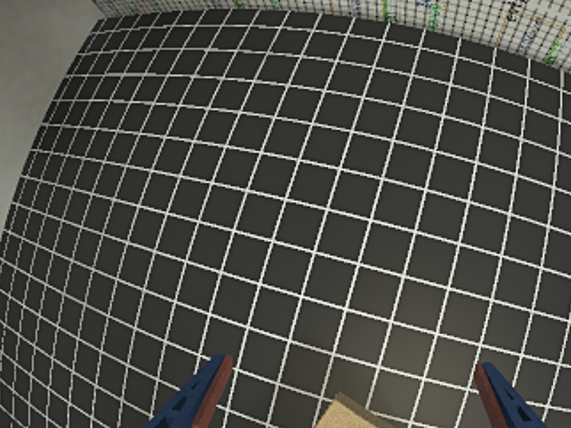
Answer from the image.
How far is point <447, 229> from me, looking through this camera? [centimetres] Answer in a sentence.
The z-distance from the camera to point <447, 229> is 26.0 cm.
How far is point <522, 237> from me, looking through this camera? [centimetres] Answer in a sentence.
The z-distance from the camera to point <522, 237> is 24.4 cm.
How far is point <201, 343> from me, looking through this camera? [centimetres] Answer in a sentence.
The z-distance from the camera to point <201, 343> is 28.6 cm.
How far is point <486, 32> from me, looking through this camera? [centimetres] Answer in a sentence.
The z-distance from the camera to point <486, 32> is 31.1 cm.
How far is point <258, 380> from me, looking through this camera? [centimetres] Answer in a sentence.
The z-distance from the camera to point <258, 380> is 26.6 cm.
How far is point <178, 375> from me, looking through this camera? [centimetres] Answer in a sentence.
The z-distance from the camera to point <178, 375> is 28.4 cm.
